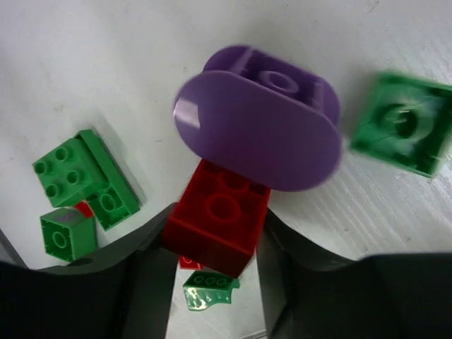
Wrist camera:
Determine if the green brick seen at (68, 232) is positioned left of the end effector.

yep

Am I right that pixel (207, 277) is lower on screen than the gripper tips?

yep

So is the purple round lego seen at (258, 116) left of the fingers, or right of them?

right

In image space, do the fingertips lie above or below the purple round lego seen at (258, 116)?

below

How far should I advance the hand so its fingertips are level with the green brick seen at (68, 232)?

about 0.6 inches

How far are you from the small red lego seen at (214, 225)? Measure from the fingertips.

about 2.1 inches

